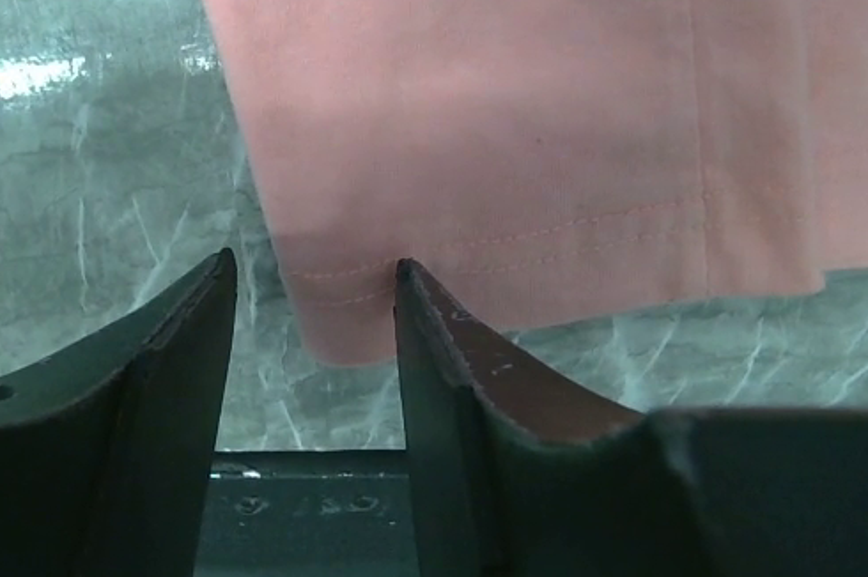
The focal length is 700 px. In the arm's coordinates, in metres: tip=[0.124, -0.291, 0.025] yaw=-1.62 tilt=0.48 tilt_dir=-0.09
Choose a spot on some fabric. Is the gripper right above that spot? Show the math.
Fabric: pixel (562, 25)
Spot straight below the gripper: (314, 252)
Gap right in the image ~ 0.050 m
Gap up in the image ~ 0.051 m
Image right, in the arm's axes = (cos(yaw), sin(yaw)) = (cos(-1.62), sin(-1.62)) = (-0.049, -0.999)
Image up, in the arm's axes = (-sin(yaw), cos(yaw)) = (0.999, -0.049)
Move = gap right * image right + gap up * image up = 0.050 * (-0.049, -0.999) + 0.051 * (0.999, -0.049) = (0.048, -0.052) m
New position = tip + move = (0.124, -0.291) + (0.048, -0.052) = (0.172, -0.343) m
Distance to move = sqrt(0.048**2 + (-0.052)**2) = 0.071 m
Lined up (within 0.02 m)? 0.071 >= 0.02, so no
